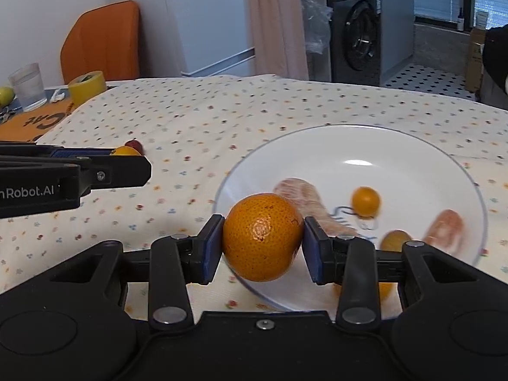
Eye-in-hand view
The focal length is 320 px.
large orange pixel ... <261, 237>
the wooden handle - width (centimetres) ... Not in the image.
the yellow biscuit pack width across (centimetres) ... Yellow biscuit pack not visible.
